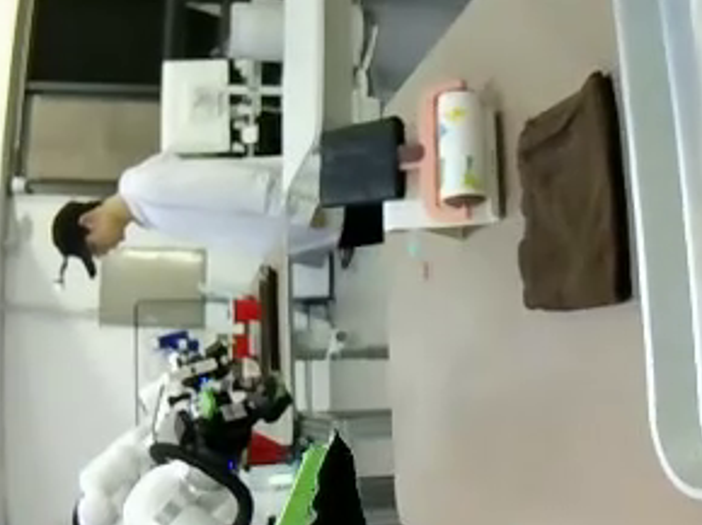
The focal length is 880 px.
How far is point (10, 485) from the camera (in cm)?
556.5
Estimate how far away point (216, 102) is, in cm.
528.1
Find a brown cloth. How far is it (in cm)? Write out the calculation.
Pixel: (572, 255)
Endpoints: (562, 100), (578, 307)
Apparent span = sqrt((578 - 562)**2 + (307 - 100)**2) = 208 px
True span ~ 15.9 cm
Depth = focal length * true span / apparent span = 880 * 15.9 / 208 = 67.3 cm
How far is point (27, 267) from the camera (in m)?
6.032
